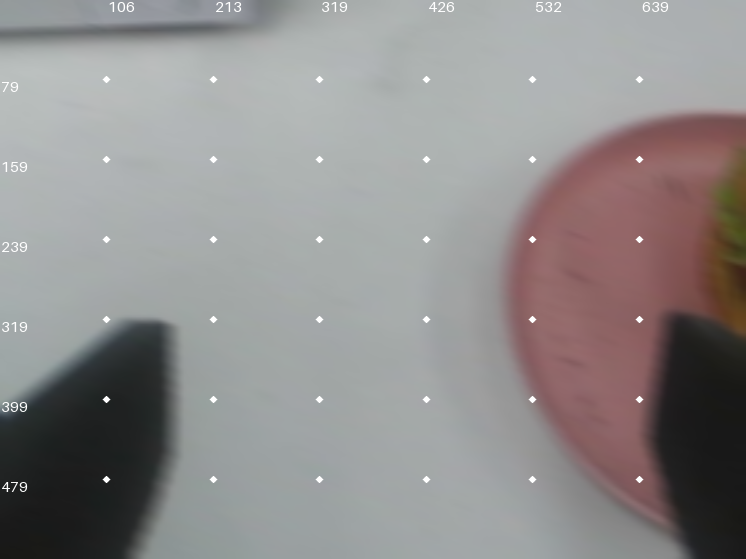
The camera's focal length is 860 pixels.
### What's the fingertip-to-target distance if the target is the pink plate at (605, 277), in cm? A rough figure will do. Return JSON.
{"value_cm": 30}

